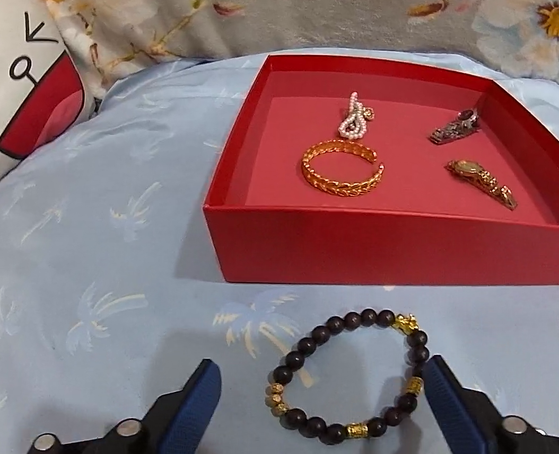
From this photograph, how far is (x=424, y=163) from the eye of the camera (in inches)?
9.21

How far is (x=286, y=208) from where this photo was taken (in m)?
0.124

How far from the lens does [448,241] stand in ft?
0.418

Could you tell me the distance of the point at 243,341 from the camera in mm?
136

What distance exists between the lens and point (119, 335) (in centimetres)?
14.0

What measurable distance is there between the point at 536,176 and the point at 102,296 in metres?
0.331

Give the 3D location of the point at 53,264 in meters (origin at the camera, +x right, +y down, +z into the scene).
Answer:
(-0.152, 0.018, 0.179)

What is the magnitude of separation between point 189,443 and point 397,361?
0.302ft

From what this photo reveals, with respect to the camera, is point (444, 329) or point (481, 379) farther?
point (444, 329)

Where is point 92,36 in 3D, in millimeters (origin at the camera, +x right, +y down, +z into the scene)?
(-302, -309, 388)

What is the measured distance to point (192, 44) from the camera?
408 millimetres

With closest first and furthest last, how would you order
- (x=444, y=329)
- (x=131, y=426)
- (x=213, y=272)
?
(x=131, y=426), (x=444, y=329), (x=213, y=272)

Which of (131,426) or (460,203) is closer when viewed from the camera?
(131,426)

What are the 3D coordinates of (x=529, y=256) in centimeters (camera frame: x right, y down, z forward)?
(12.4, 1.1, 12.9)

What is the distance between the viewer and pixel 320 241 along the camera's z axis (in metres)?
0.134

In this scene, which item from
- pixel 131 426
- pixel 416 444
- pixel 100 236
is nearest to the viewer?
pixel 131 426

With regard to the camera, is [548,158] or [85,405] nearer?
[85,405]

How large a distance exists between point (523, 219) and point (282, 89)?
0.836 feet

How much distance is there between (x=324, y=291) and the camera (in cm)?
15.4

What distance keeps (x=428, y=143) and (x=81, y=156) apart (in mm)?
326

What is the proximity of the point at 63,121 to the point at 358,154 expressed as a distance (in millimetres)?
407

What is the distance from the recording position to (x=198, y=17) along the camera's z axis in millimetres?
374

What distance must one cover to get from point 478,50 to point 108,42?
54.4 centimetres
